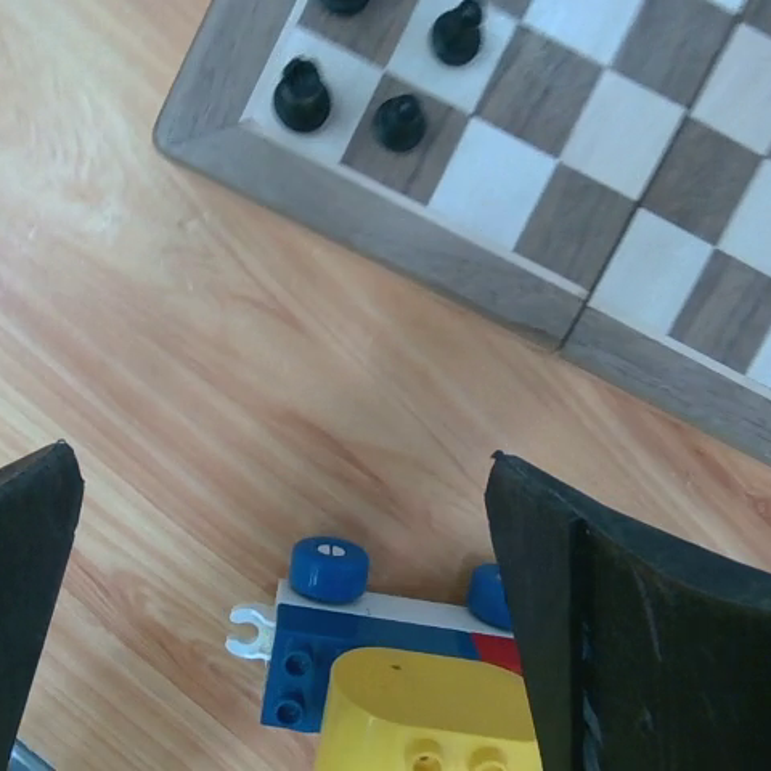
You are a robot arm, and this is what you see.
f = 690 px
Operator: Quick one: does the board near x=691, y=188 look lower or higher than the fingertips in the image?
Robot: higher
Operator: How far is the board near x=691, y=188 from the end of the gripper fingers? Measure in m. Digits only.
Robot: 0.159
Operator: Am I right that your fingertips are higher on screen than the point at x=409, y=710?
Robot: yes
